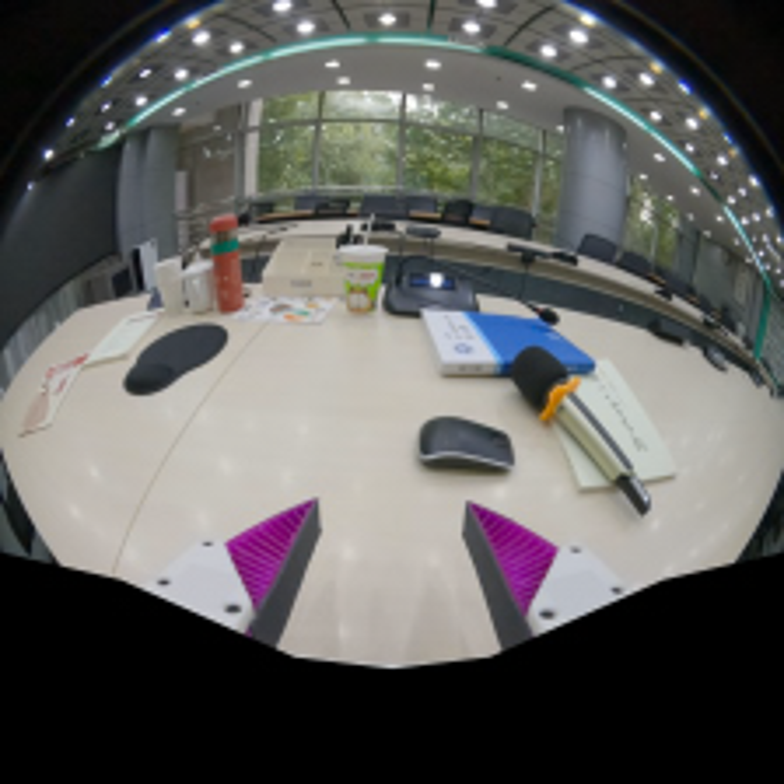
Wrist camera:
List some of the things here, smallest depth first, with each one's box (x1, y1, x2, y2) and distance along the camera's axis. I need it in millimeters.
1. black computer mouse: [420, 416, 514, 469]; 302 mm
2. black and white microphone: [511, 346, 651, 514]; 363 mm
3. black computer mouse: [126, 364, 175, 396]; 375 mm
4. white paper notepad: [553, 360, 676, 490]; 424 mm
5. black mouse pad: [122, 326, 228, 396]; 471 mm
6. blue and white book: [420, 308, 595, 374]; 488 mm
7. red bottle: [210, 214, 245, 312]; 501 mm
8. green and white cup: [336, 245, 388, 315]; 527 mm
9. white mug: [154, 256, 186, 315]; 534 mm
10. white mug: [182, 262, 214, 315]; 546 mm
11. beige box: [262, 238, 343, 298]; 682 mm
12. black office chair: [360, 196, 406, 220]; 2313 mm
13. black office chair: [315, 200, 350, 217]; 2476 mm
14. black office chair: [441, 200, 472, 228]; 2513 mm
15. black office chair: [578, 234, 616, 266]; 2575 mm
16. black office chair: [490, 206, 536, 238]; 2645 mm
17. black office chair: [406, 196, 438, 214]; 4078 mm

